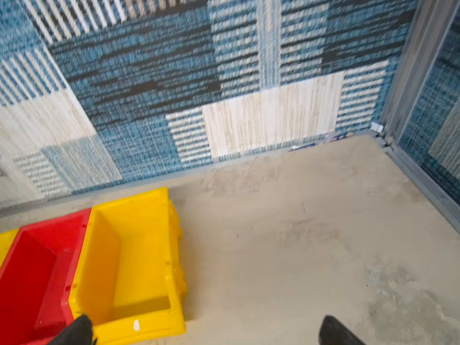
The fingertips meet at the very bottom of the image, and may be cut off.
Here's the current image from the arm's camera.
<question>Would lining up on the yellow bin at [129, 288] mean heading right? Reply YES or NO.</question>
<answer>NO</answer>
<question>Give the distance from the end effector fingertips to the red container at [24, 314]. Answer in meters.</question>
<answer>0.357 meters</answer>
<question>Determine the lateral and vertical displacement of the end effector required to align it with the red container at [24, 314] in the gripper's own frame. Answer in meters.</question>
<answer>left 0.258 meters and down 0.187 meters</answer>
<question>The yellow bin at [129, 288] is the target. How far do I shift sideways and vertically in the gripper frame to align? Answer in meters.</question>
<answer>left 0.115 meters and down 0.168 meters</answer>
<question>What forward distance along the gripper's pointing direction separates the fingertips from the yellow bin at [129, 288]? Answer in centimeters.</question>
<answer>18.8 centimeters</answer>
